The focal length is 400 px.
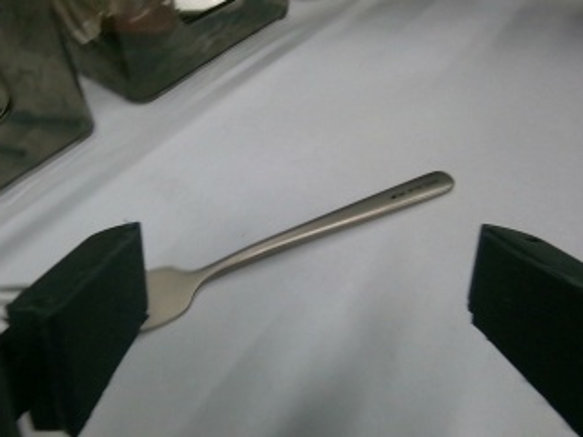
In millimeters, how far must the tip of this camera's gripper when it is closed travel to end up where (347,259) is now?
56

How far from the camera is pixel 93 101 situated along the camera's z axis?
21.6 centimetres

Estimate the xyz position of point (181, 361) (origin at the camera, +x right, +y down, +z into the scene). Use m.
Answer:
(-0.038, 0.049, 0.134)

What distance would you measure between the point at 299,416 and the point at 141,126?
6.31 inches

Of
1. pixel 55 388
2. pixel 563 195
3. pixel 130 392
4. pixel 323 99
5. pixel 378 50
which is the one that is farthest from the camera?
pixel 378 50

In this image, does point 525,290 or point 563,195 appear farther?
point 563,195

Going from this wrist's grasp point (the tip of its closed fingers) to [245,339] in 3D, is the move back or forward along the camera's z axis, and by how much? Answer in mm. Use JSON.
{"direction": "forward", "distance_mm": 27}

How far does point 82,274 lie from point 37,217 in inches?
4.76

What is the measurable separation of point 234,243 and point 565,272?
119 millimetres

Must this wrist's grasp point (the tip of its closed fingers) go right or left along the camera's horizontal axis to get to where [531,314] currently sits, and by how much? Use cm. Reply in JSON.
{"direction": "right", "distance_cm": 4.1}

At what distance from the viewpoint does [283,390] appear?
13.1 cm

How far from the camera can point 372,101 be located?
0.236 metres

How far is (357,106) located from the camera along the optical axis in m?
0.232

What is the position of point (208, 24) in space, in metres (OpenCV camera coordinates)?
(-0.048, -0.113, 0.226)

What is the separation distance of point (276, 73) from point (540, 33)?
0.694 ft

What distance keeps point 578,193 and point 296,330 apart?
0.161m

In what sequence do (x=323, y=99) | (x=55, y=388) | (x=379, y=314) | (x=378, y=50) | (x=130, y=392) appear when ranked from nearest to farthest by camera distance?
(x=55, y=388) < (x=130, y=392) < (x=379, y=314) < (x=323, y=99) < (x=378, y=50)

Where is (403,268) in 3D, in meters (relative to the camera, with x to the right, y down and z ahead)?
(0.046, 0.021, 0.165)

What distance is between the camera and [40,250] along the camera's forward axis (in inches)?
6.14

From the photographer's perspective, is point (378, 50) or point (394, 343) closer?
point (394, 343)

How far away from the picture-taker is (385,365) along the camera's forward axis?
13.9 cm

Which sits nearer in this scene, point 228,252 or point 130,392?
point 130,392

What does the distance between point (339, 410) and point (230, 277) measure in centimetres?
6.2

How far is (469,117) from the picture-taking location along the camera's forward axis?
0.766 ft

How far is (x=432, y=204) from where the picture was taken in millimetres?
189

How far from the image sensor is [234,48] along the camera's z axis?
0.260 metres

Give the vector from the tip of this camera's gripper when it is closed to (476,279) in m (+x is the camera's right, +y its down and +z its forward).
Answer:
(0.038, 0.006, -0.022)
